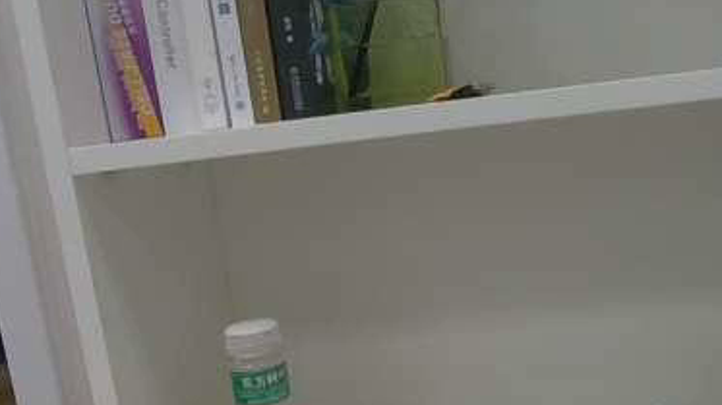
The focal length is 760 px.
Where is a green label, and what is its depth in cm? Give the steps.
Pixel: (254, 386)
Edge pixels: (232, 391), (288, 382)
Size in the image = √((288 - 232)² + (391 - 382)²) = 57 px
Real size ≈ 4.0 cm
Distance from the camera = focal length · real size / size in the image = 760 · 4.0 / 57 = 53.3 cm
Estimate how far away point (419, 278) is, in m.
0.753
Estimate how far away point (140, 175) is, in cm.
61.1
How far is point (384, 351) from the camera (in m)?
0.770
